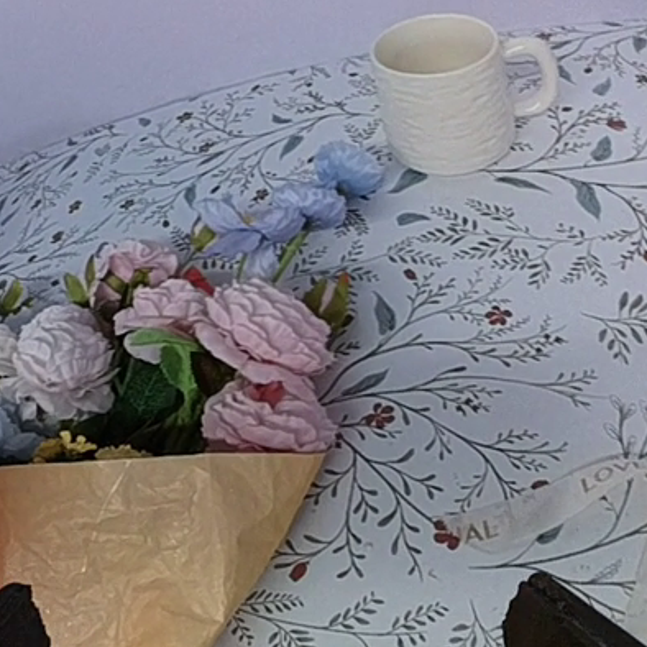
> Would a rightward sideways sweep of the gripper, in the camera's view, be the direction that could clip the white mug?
yes
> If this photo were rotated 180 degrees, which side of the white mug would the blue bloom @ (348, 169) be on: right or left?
right
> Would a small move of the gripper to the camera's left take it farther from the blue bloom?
yes
